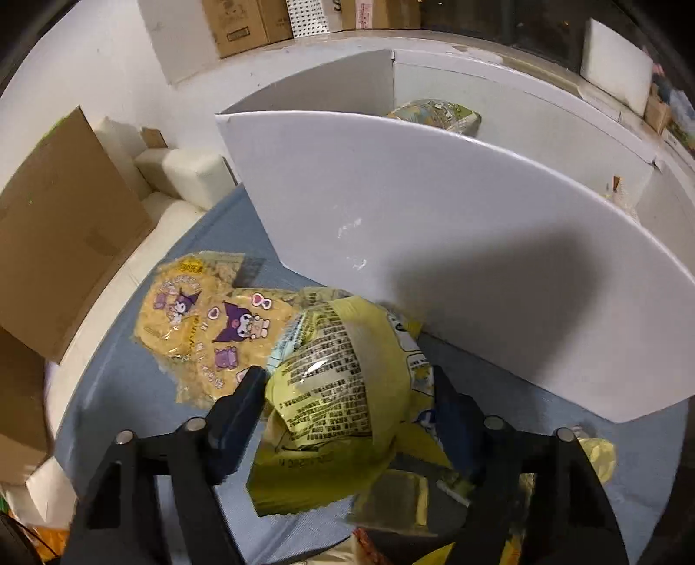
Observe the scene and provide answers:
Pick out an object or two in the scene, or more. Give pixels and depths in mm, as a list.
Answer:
- puffed snack bag (338, 382): 83 mm
- open box (433, 226): 82 mm

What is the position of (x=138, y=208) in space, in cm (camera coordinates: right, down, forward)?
(-59.5, -26.8, 57.9)

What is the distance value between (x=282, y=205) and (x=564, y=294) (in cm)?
12.5

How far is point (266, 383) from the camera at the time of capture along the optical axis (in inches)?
3.89

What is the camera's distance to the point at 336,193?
0.311 feet

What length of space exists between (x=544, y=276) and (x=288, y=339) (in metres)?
0.094

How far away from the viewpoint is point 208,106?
44.3 centimetres

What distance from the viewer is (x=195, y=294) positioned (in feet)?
0.550

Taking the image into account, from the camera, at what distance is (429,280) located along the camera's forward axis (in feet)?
0.355

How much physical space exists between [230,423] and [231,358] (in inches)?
2.75

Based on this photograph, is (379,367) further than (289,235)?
No

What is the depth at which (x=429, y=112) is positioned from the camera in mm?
159

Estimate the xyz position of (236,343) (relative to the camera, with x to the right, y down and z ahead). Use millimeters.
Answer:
(-60, 24, 141)

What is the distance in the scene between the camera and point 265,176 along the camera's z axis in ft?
0.356

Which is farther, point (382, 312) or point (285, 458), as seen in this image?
point (382, 312)

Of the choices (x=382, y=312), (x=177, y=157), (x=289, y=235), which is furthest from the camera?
(x=177, y=157)

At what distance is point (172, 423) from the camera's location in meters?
0.141

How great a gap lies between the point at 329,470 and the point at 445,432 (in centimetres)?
4.1
